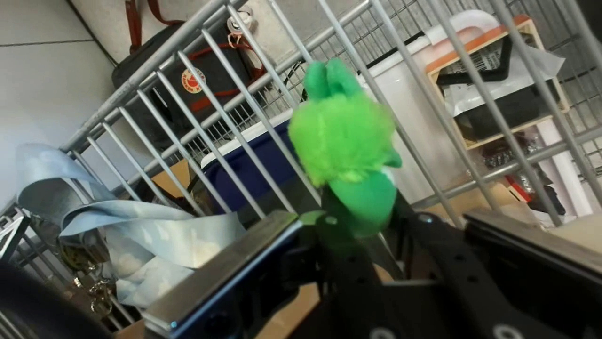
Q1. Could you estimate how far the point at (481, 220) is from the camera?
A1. around 12.3 cm

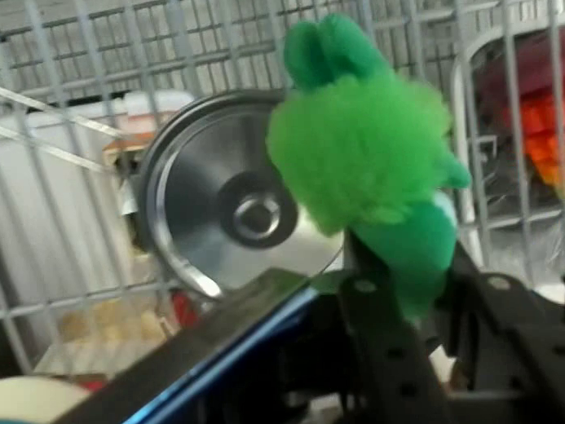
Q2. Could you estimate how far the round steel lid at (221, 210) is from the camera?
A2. around 27.1 cm

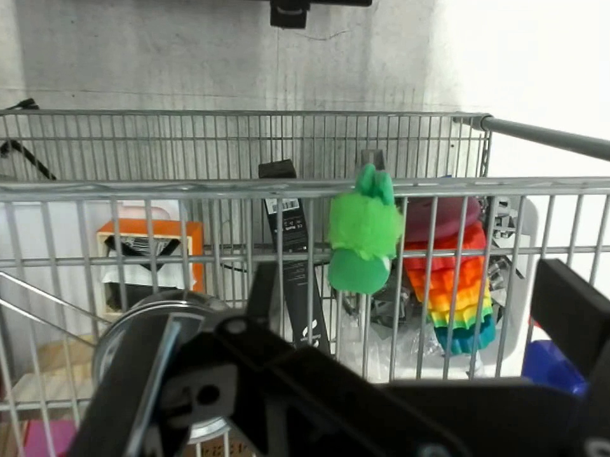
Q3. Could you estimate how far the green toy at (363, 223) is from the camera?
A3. around 29.6 cm

